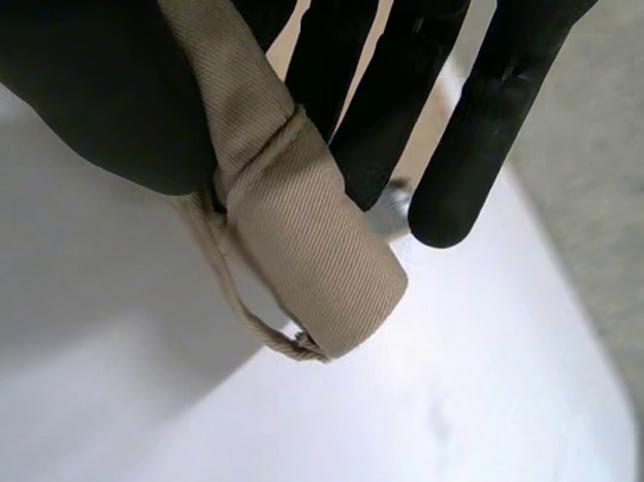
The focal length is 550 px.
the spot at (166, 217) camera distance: 20.7 cm
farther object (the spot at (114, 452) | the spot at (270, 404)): The spot at (270, 404)
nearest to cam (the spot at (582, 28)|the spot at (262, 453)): The spot at (262, 453)
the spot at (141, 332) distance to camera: 18.1 cm
